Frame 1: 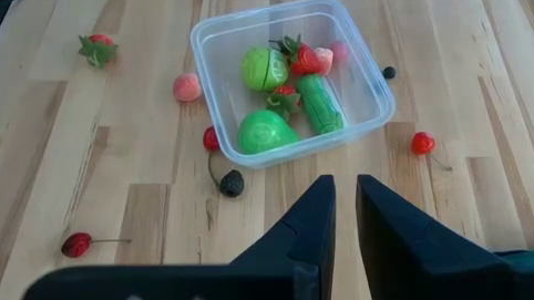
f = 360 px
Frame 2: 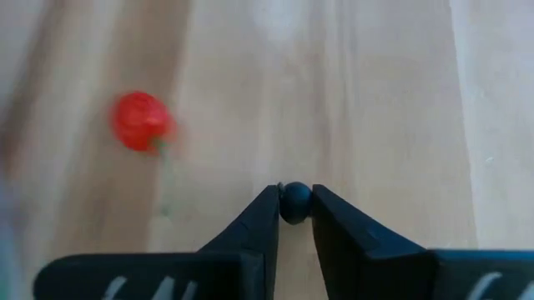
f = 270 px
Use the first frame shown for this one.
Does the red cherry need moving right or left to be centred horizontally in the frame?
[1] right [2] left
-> [2] left
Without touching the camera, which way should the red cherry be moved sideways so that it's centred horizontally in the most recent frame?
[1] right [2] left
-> [1] right
